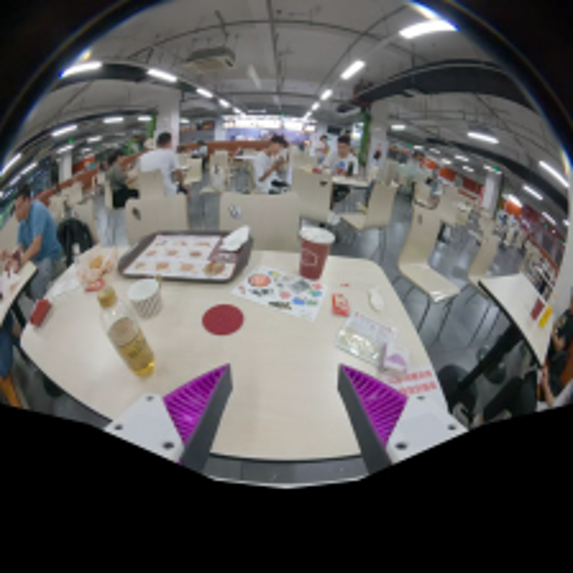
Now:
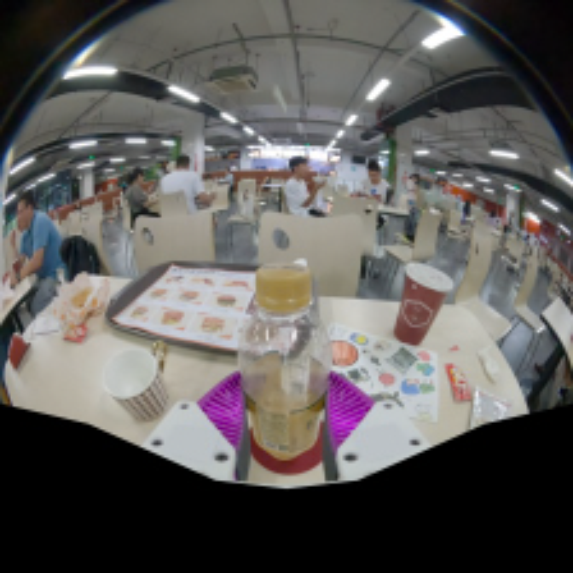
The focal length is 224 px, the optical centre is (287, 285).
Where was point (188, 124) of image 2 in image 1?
[164, 99]
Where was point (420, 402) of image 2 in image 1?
[304, 310]
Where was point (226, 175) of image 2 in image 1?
[200, 147]
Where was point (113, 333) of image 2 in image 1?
[124, 280]
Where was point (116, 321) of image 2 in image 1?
[125, 272]
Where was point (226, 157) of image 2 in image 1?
[200, 128]
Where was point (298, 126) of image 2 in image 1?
[273, 98]
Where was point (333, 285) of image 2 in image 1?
[277, 245]
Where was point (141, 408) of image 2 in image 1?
[149, 307]
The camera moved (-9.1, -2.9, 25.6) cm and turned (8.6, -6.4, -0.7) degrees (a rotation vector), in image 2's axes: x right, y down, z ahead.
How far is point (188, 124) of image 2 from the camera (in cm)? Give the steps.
In image 1: (164, 99)
Lens distortion: too large to triangulate
Estimated depth ≈ 500.8 cm
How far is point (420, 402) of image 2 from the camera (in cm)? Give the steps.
In image 1: (304, 310)
Lens distortion: too large to triangulate
Estimated depth ≈ 23.4 cm
